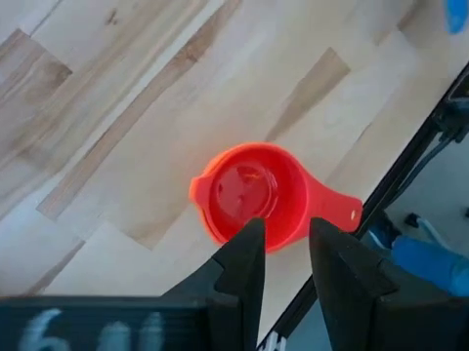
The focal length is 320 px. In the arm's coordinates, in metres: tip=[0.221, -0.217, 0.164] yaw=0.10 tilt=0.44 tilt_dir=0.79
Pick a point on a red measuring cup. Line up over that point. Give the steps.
Red measuring cup: pixel (254, 183)
Spot straight below the gripper: (215, 192)
Offset right in the picture ≈ 0.040 m
Offset up in the picture ≈ 0.003 m
Picture right, in the arm's axes = (cos(yaw), sin(yaw)) = (cos(0.10), sin(0.10)) = (0.995, 0.100)
Picture up, in the arm's axes = (-sin(yaw), cos(yaw)) = (-0.100, 0.995)
Move = offset right × picture right + offset up × picture up = 0.040 × (0.995, 0.100) + 0.003 × (-0.100, 0.995) = (0.040, 0.007) m
Goal = tip + move = (0.221, -0.217) + (0.040, 0.007) = (0.261, -0.210) m
Distance to move = √(0.040² + 0.007²) = 0.041 m
Lined up already (within 0.02 m)? 0.041 ≥ 0.02, so no
